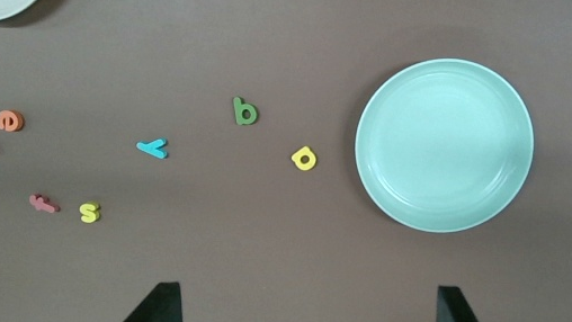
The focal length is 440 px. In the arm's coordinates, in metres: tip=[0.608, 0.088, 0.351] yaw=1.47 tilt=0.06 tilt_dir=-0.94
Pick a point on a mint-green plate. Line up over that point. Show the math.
Mint-green plate: pixel (445, 149)
Going straight down, the gripper lands at: (342, 141)
Gap right in the image ≈ 0.120 m
Gap up in the image ≈ -0.009 m
Image right, in the arm's axes = (cos(yaw), sin(yaw)) = (cos(1.47), sin(1.47)) = (0.101, 0.995)
Image up, in the arm's axes = (-sin(yaw), cos(yaw)) = (-0.995, 0.101)
Move = gap right × image right + gap up × image up = 0.120 × (0.101, 0.995) + (-0.009) × (-0.995, 0.101) = (0.021, 0.118) m
New position = tip + move = (0.608, 0.088) + (0.021, 0.118) = (0.629, 0.206) m
Distance to move = √(0.021² + 0.118²) = 0.120 m
Lined up to begin with (within 0.02 m)? 0.120 ≥ 0.02, so no
